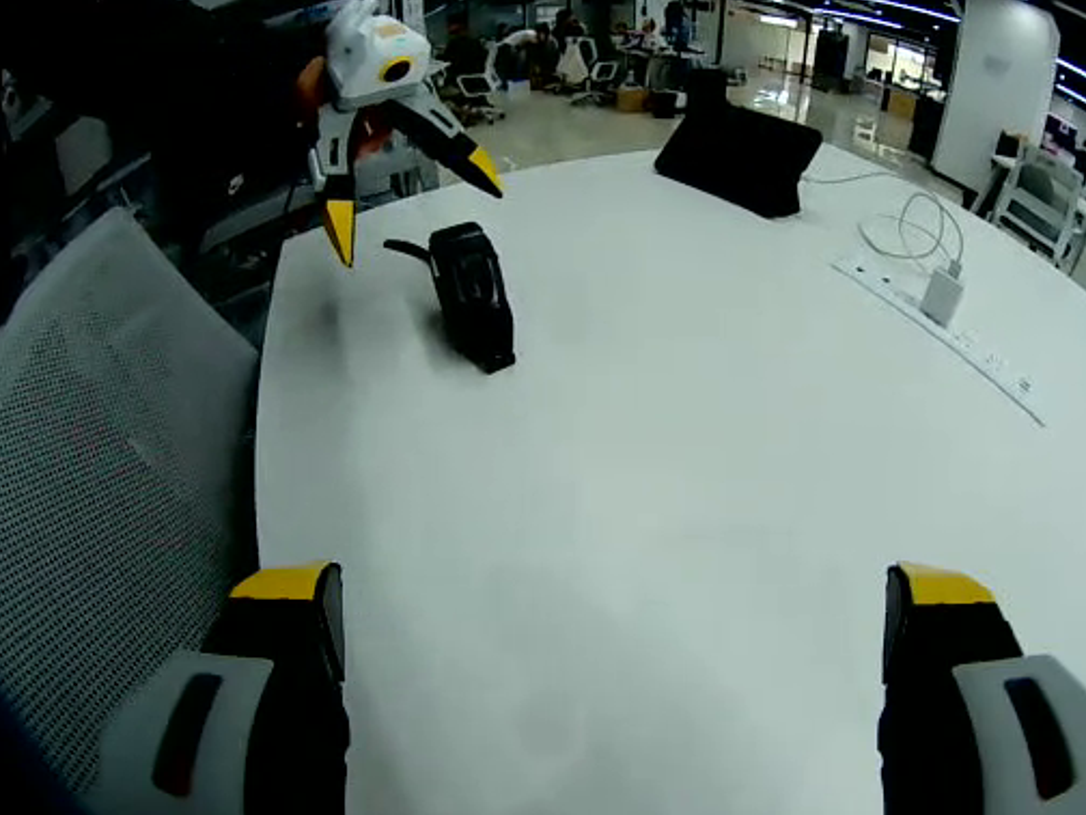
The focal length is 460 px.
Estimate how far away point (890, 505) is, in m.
0.236
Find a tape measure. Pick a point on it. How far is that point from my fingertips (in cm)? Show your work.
Where the fingertips would meet: pixel (612, 567), depth ≈ 12.5 cm
Tape measure: pixel (470, 289), depth ≈ 30.1 cm
Ahead = object depth - fingertip depth = 30.1 - 12.5 = 17.6 cm
Right of the fingertips ≈ -9.1 cm
Down from the fingertips ≈ -10.8 cm
Distance = √(ahead² + right² + down²) = √(17.6² + (-9.1)² + (-10.8)²) = 22.6 cm
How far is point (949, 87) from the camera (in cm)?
322.1
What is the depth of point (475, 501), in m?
0.245
